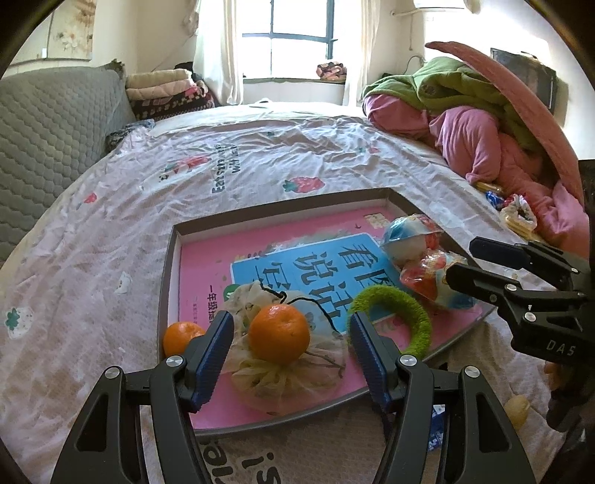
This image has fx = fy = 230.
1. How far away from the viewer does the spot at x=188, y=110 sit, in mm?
About 1322 mm.
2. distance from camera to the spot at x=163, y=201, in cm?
32.7 cm or so.
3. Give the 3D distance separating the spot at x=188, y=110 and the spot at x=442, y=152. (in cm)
Looks like 164.2 cm.
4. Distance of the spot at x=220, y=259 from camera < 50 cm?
yep
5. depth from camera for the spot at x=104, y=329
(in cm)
Roughly 16.0 cm from the viewpoint.
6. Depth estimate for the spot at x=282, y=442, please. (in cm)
11.7 cm, roughly.
